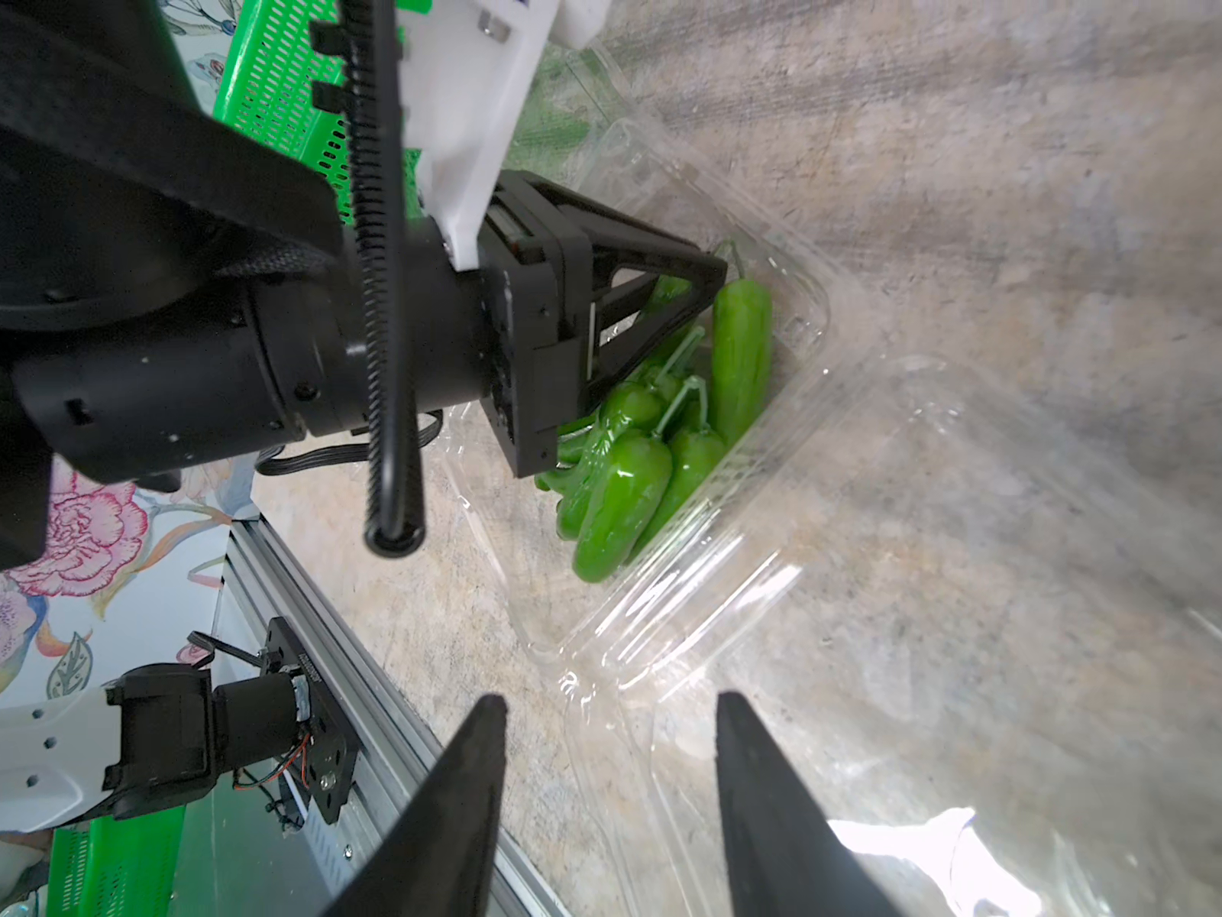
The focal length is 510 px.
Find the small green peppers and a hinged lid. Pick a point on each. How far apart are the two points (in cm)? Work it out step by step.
Small green peppers: at (621, 490), depth ≈ 18.4 cm
Hinged lid: at (924, 555), depth ≈ 16.7 cm
Gap in the image plane ≈ 10.0 cm
Depth gap = 18.4 − 16.7 = 1.7 cm
Straight-line distance = √(gap in the image plane² + depth gap²) = √(10.0² + 1.7²) = 10.1 cm
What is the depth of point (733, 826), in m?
0.085
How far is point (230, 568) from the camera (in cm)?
64.5
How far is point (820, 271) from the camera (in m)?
0.197
